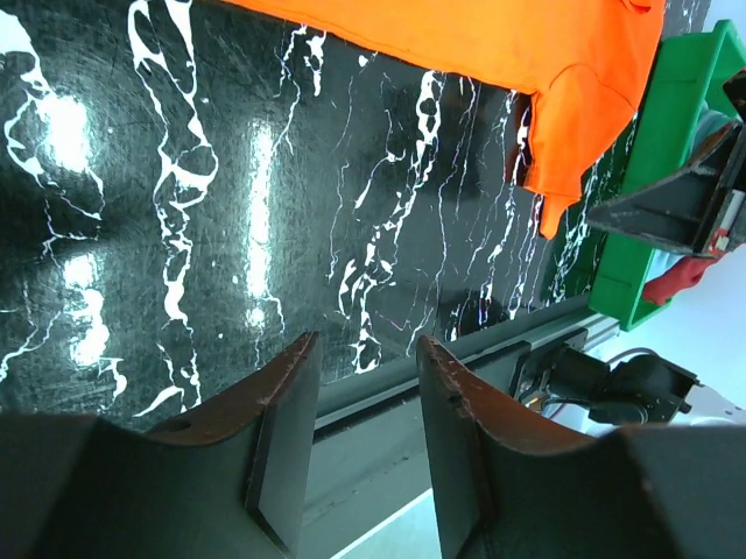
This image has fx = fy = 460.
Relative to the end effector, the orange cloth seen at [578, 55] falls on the right.
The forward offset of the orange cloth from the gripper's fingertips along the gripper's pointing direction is thirty-one centimetres.
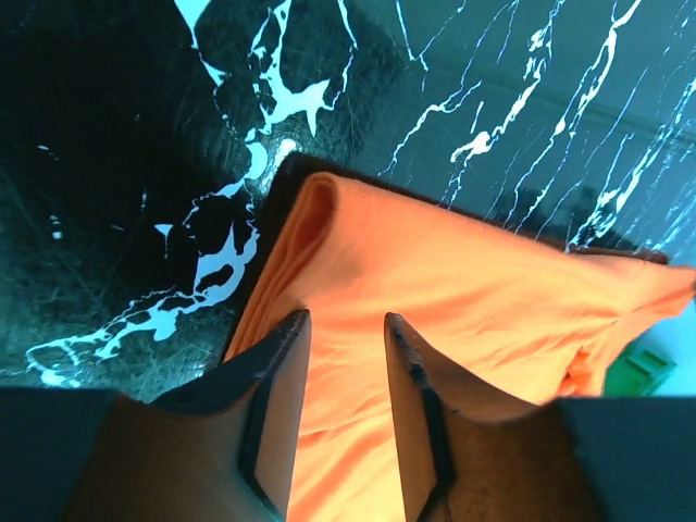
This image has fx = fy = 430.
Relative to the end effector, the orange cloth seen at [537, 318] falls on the right.
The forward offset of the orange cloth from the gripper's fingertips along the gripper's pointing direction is eight centimetres.
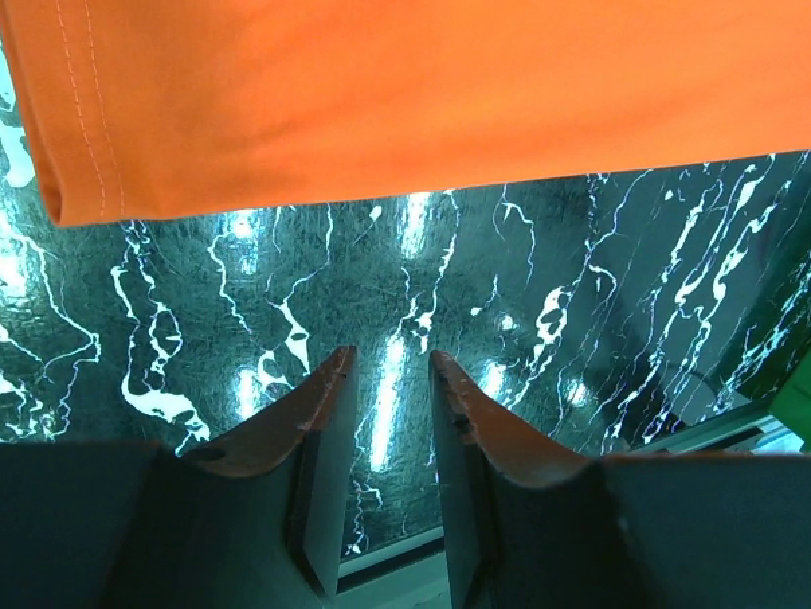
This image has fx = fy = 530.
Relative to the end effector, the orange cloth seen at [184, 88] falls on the left.
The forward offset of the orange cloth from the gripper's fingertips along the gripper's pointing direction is six centimetres.
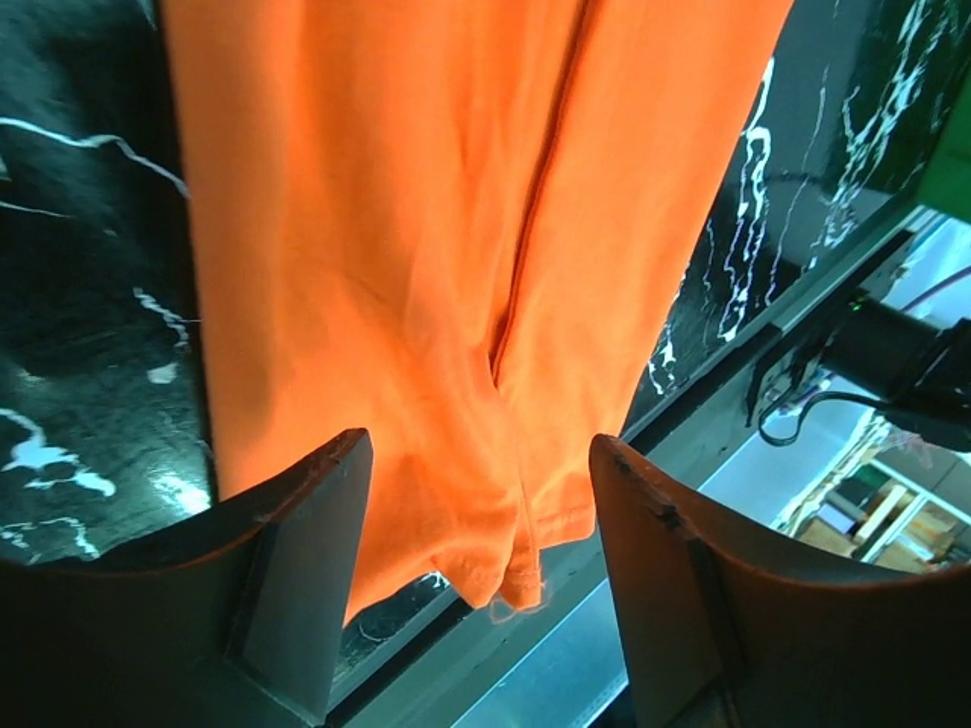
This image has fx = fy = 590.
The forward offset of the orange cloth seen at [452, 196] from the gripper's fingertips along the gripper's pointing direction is six centimetres.
